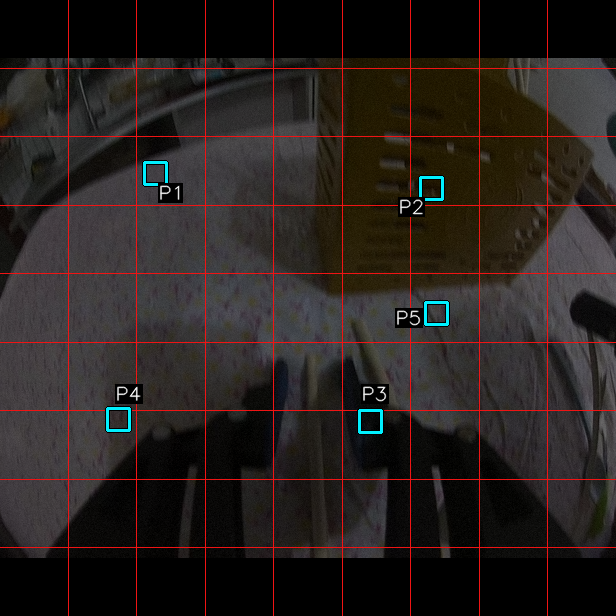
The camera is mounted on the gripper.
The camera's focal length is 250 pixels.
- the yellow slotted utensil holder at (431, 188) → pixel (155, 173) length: 29.7 cm
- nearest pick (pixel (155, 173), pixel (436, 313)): pixel (436, 313)
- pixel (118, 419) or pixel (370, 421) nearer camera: pixel (370, 421)
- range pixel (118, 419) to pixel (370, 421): 13.7 cm
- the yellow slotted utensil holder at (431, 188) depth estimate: 8.6 cm
